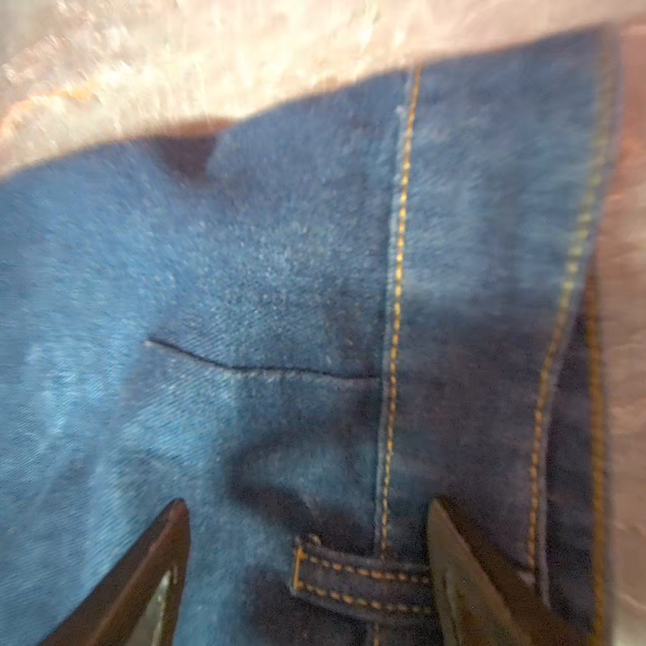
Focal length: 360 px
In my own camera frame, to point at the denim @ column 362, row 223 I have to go up.
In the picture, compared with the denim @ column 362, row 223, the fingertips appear lower.
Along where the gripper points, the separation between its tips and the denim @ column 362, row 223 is 1.9 inches.
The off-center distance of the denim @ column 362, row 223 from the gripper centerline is 0.7 inches right.
